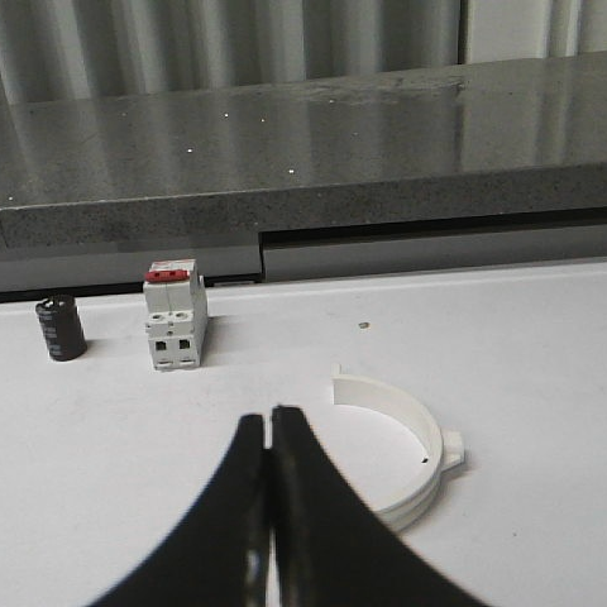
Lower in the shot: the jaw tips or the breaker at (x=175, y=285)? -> the jaw tips
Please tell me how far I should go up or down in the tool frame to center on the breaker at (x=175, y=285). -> 0.089 metres down
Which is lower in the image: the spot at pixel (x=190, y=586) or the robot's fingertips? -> the spot at pixel (x=190, y=586)
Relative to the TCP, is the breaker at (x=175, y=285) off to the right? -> no
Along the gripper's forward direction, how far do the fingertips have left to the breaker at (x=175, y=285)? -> approximately 0.335 metres
